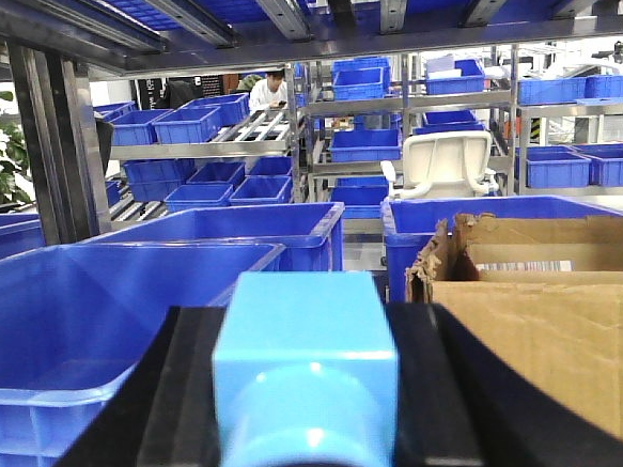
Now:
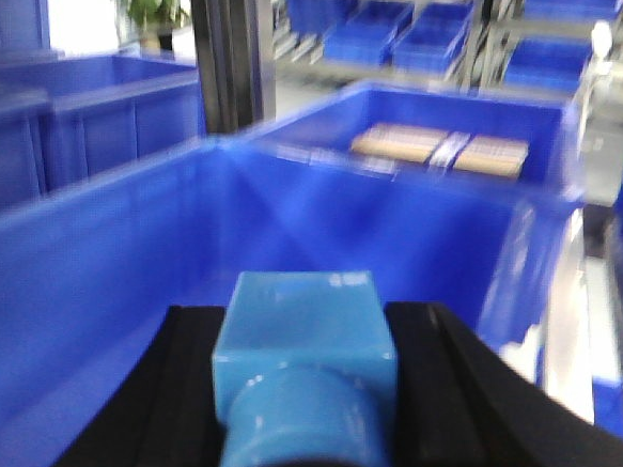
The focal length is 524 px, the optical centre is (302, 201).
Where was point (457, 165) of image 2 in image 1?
hidden
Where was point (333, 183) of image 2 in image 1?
[155, 259]
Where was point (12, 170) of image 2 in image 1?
out of view
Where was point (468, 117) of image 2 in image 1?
[273, 221]
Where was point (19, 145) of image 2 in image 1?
out of view
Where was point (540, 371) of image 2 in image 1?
hidden
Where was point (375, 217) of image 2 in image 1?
[190, 278]
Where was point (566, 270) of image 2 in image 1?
hidden
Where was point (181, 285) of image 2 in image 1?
[33, 367]
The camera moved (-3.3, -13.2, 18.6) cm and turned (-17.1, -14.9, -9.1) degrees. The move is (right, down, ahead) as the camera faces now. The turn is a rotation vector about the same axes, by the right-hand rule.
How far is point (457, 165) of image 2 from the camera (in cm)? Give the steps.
Same point in image 1: hidden, so can't triangulate
Depth by eye ≈ 76.9 cm
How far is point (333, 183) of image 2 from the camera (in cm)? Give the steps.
Same point in image 1: (155, 259)
Lens distortion: small
Without the rotation = (155, 259) rotated by (17.1, 14.9, 9.1) degrees = (299, 89)
Parallax in y = 89 − 183 = -94 px
Pixels from centre = 89 − 201 = -112 px
Depth = (focal length × move down − pixels from centre × move ahead) ÷ parallax = (524 × (-13.2) − (-112) × 18.6) ÷ (-94) = (-6916.8 − (-2083.2)) ÷ (-94) = -4833.6 ÷ (-94) = 51.4 cm
